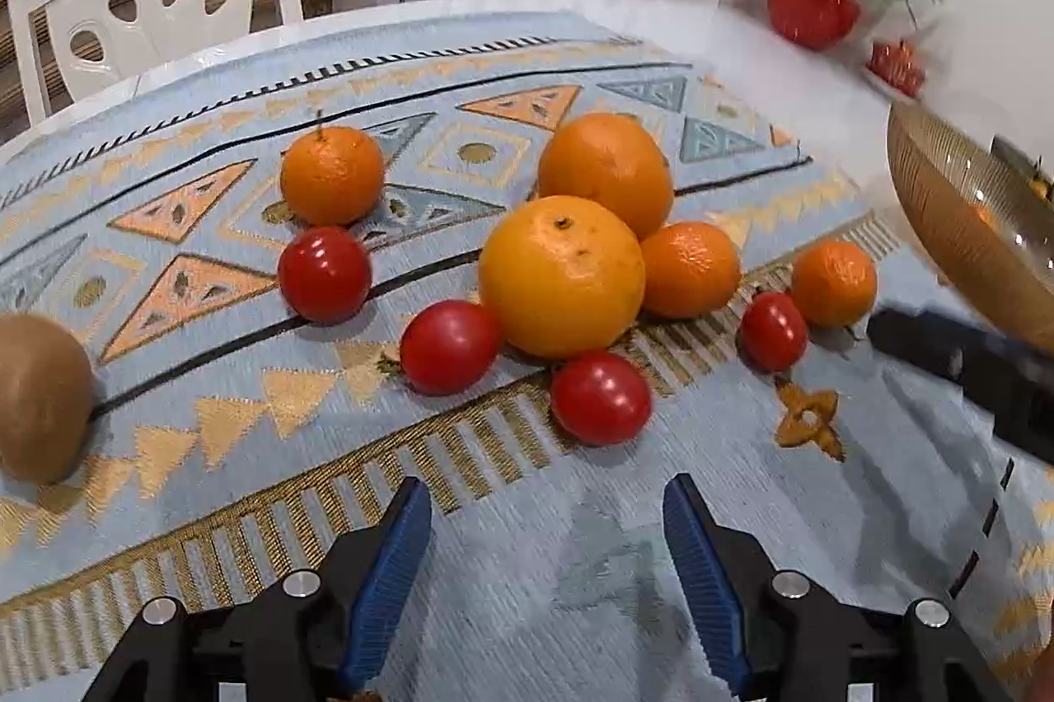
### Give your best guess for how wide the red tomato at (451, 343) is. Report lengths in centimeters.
3 cm

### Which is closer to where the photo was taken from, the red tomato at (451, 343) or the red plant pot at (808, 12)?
The red tomato

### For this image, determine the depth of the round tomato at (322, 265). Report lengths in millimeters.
154 mm

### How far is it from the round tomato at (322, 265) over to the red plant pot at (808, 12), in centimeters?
77 cm

